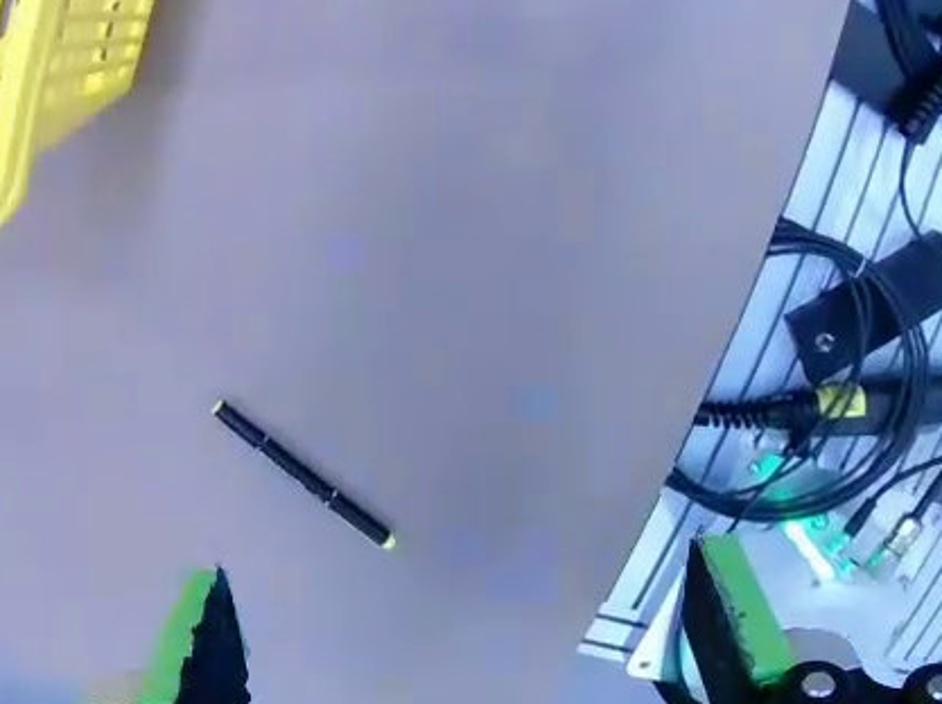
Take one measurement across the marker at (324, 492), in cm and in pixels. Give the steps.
Actual size ≈ 13.5 cm
Opposite edges: (215, 405), (393, 547)
Apparent size = sqrt((393 - 215)^2 + (547 - 405)^2) = 228 px
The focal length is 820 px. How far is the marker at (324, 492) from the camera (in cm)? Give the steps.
Distance = focal length * actual size / apparent size = 820 * 13.5 / 228 = 48.6 cm
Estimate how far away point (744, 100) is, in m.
0.40
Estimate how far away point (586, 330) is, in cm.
43.7
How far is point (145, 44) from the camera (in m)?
0.40
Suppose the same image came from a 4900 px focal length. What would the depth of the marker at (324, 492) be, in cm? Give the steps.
Distance = focal length * actual size / apparent size = 4900 * 13.5 / 228 = 290.1 cm
